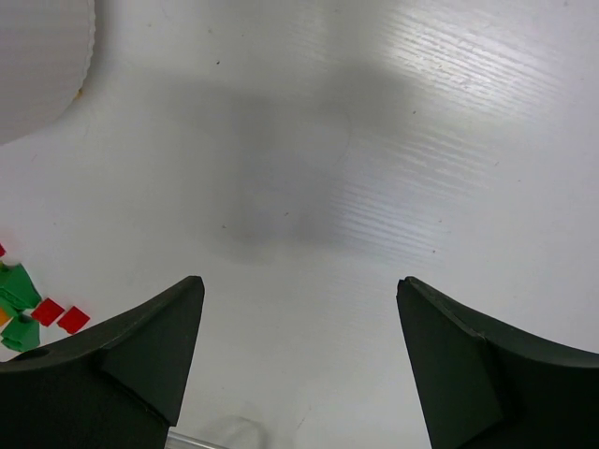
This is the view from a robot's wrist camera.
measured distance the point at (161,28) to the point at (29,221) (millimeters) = 163
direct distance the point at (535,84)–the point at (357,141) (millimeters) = 87
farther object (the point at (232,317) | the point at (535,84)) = point at (232,317)
